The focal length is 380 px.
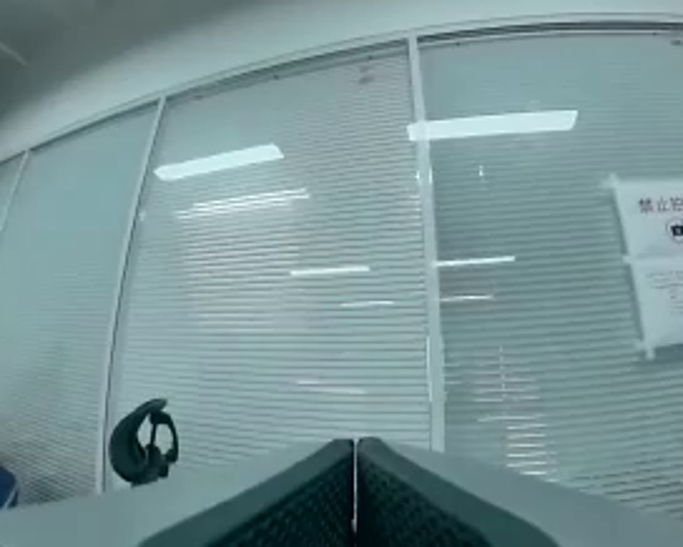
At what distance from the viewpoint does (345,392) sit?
3.133 feet

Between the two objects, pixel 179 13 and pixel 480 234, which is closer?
pixel 480 234

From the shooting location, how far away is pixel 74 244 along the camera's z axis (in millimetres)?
1430

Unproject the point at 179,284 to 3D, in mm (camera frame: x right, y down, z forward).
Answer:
(-528, 39, 1200)

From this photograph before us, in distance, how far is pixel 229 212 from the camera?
1220 millimetres

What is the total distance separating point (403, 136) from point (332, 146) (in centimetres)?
22.5

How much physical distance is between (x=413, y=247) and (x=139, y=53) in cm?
177.8

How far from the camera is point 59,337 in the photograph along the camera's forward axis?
1.32m

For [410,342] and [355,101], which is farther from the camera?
[355,101]

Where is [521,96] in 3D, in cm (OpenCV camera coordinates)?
(55.2, -54.8, 103.9)

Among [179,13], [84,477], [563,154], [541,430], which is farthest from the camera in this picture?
[179,13]

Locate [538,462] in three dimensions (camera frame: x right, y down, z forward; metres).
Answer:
(0.453, 0.447, 0.775)

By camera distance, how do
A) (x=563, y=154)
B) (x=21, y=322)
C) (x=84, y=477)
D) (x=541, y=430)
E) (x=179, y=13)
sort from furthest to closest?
(x=179, y=13) > (x=21, y=322) > (x=84, y=477) > (x=563, y=154) > (x=541, y=430)

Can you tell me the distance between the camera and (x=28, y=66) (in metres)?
2.18

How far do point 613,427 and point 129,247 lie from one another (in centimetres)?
159.4

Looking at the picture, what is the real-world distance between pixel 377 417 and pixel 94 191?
1.47 meters

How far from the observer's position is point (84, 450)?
1.15m

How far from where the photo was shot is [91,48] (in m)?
1.90

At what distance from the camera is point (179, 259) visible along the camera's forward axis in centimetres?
123.0

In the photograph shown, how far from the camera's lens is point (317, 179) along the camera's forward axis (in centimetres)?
115.6

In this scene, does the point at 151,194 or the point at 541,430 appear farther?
the point at 151,194

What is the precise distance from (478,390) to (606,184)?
0.66m

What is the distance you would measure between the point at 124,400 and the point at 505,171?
4.523ft
